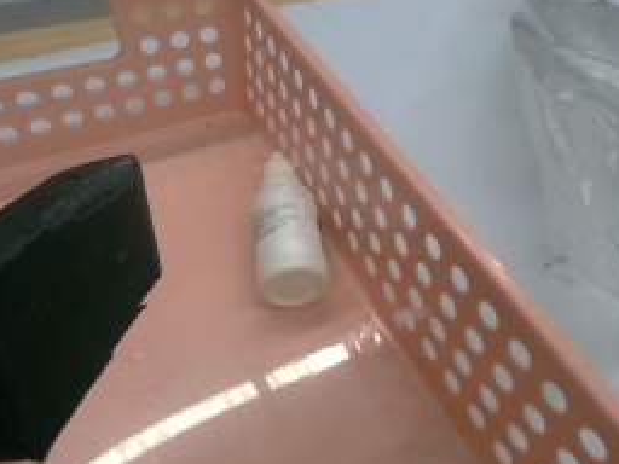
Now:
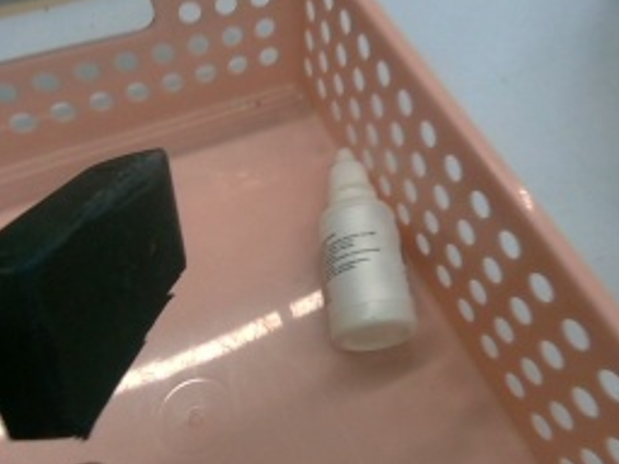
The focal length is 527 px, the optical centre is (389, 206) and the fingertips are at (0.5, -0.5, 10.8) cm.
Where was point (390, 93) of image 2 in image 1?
[319, 112]
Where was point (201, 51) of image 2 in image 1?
[159, 79]
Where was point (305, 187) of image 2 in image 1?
[246, 186]
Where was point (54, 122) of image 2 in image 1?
[33, 134]
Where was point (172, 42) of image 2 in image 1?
[135, 69]
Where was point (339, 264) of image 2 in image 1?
[264, 230]
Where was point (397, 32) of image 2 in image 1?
[321, 63]
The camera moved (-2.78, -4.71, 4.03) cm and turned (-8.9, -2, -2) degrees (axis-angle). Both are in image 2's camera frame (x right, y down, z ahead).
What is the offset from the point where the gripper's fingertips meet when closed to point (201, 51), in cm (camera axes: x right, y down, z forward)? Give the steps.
In image 1: (159, 79)
Lens distortion: small
Corrected for the turn = (159, 79) rotated by (8.9, 2, 2) degrees = (175, -17)
Disparity in y = -17 - 51 = -68 px
Pixels from centre = -17 - 206 = -223 px
Depth = (focal length × move down - pixels from centre × move ahead) / disparity = (527 × (-4.71) - (-223) × 4.03) / (-68) = (-2482.17 - (-898.69)) / (-68) = -1583.48 / (-68) = 23.3 cm
Right of the camera = (x - centre x) × depth / focal length = (201 - 389) × 23.3 / 527 = -8.3 cm
Down from the camera = (y - centre y) × depth / focal length = (51 - 206) × 23.3 / 527 = -6.9 cm
From the fingertips = (right, down, depth) - fingertips = (-8.3, -6.9, 23.3) - (0.5, -0.5, 10.8) = (-8.8, -6.4, 12.5) cm
Is that point where the fingertips would close? no
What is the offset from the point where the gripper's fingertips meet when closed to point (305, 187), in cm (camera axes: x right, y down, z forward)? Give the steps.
In image 1: (246, 186)
Lens distortion: small
Corrected for the turn = (246, 186) rotated by (8.9, 2, 2) degrees = (265, 99)
Disparity in y = 99 - 187 = -88 px
Pixels from centre = 99 - 206 = -107 px
Depth = (focal length × move down - pixels from centre × move ahead) / disparity = (527 × (-4.71) - (-107) × 4.03) / (-88) = (-2482.17 - (-431.21)) / (-88) = -2050.96 / (-88) = 23.3 cm
Right of the camera = (x - centre x) × depth / focal length = (305 - 389) × 23.3 / 527 = -3.7 cm
Down from the camera = (y - centre y) × depth / focal length = (187 - 206) × 23.3 / 527 = -0.8 cm
From the fingertips = (right, down, depth) - fingertips = (-3.7, -0.8, 23.3) - (0.5, -0.5, 10.8) = (-4.2, -0.3, 12.5) cm
Is that point where the fingertips would close? no
